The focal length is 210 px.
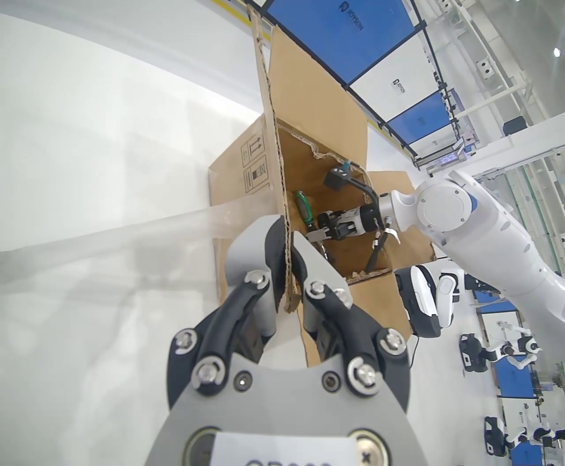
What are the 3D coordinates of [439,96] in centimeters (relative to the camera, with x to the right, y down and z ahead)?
(246.2, -222.5, 325.3)

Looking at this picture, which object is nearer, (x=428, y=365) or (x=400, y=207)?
(x=400, y=207)

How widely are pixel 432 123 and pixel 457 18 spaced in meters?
2.627

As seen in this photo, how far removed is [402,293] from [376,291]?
2.031 m

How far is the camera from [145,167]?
306 millimetres

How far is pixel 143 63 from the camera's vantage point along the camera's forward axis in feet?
1.124

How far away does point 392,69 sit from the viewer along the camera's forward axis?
2615 millimetres

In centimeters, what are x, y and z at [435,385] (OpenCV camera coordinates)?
(175.7, 183.3, 237.6)

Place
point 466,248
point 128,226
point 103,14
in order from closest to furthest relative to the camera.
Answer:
1. point 128,226
2. point 466,248
3. point 103,14

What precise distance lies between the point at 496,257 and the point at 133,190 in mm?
557

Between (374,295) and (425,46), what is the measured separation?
3.418 metres

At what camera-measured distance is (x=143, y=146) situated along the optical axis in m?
0.311

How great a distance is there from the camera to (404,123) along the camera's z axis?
12.674 feet

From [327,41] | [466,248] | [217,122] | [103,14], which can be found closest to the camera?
[466,248]

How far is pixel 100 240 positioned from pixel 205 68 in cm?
153.6

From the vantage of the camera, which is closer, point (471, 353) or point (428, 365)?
point (428, 365)

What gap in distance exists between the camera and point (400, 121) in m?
3.759

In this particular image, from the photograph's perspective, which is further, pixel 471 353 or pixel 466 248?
pixel 471 353

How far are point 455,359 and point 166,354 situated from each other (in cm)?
451.7

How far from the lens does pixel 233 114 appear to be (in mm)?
462

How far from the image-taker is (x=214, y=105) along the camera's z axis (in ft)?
1.413

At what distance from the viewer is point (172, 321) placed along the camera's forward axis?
276mm

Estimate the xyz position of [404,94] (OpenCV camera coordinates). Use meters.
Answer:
(1.775, -2.117, 3.101)
